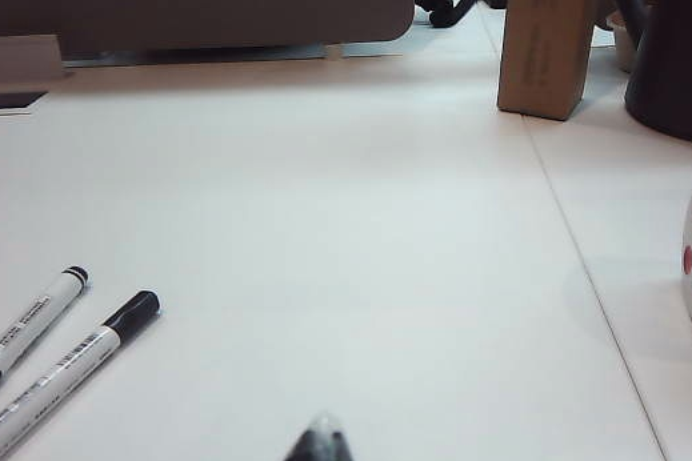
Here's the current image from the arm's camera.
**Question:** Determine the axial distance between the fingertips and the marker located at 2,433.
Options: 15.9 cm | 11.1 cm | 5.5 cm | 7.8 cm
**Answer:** 11.1 cm

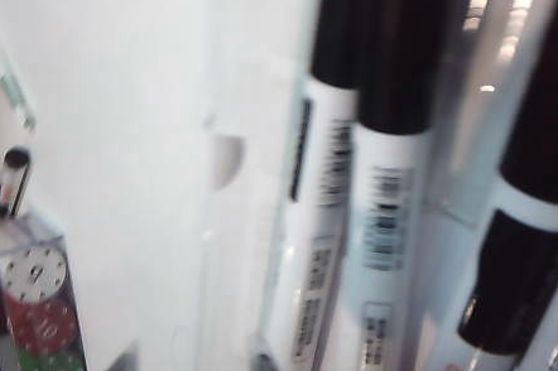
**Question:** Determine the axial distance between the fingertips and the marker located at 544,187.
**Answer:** 1.2 cm

